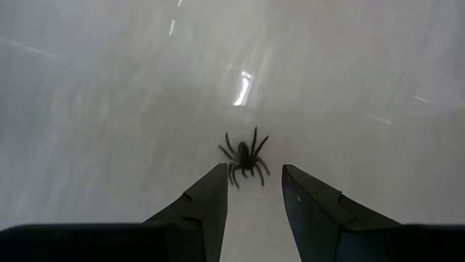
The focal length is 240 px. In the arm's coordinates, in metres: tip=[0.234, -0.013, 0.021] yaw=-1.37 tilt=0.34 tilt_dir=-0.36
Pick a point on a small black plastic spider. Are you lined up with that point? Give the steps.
Small black plastic spider: at (245, 159)
Where the gripper would land: (244, 164)
Offset right in the image: about 0.000 m
Offset up in the image: about 0.002 m
Image right, in the arm's axes = (cos(yaw), sin(yaw)) = (cos(-1.37), sin(-1.37)) = (0.199, -0.980)
Image up, in the arm's axes = (-sin(yaw), cos(yaw)) = (0.980, 0.199)
Move = offset right * image right + offset up * image up = 0.000 * (0.199, -0.980) + 0.002 * (0.980, 0.199) = (0.002, 0.000) m
Goal = tip + move = (0.234, -0.013) + (0.002, 0.000) = (0.236, -0.013) m
Distance to move = sqrt(0.002^2 + 0.000^2) = 0.002 m
Lined up (within 0.02 m)? 0.002 < 0.02, so yes
